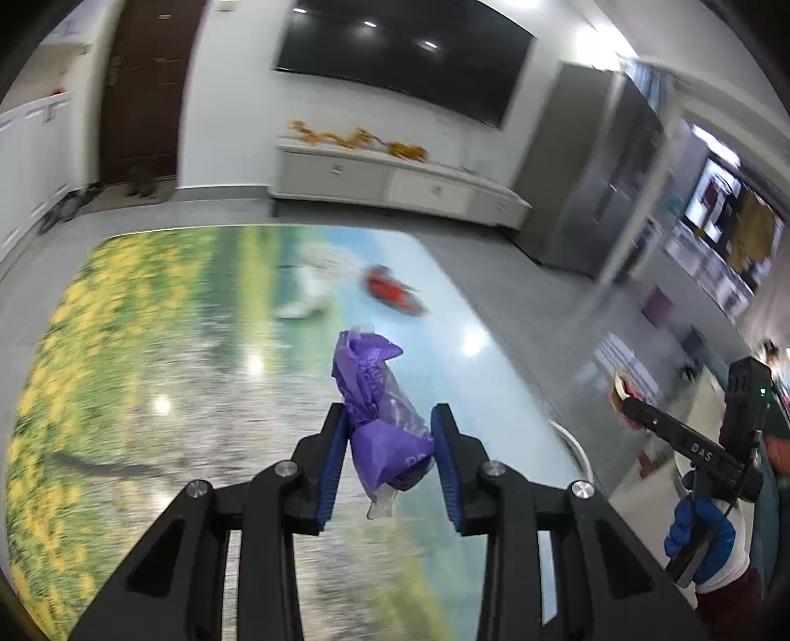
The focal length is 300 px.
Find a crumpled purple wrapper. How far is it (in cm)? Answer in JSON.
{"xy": [380, 419], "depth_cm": 10.7}
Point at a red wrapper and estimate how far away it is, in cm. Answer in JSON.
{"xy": [393, 291], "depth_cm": 36.7}
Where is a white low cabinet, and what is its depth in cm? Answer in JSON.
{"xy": [395, 183], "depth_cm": 161.0}
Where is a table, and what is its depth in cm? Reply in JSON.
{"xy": [148, 395], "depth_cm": 19.9}
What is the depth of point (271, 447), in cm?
21.0
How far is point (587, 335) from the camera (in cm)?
155.1
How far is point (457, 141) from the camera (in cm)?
178.3
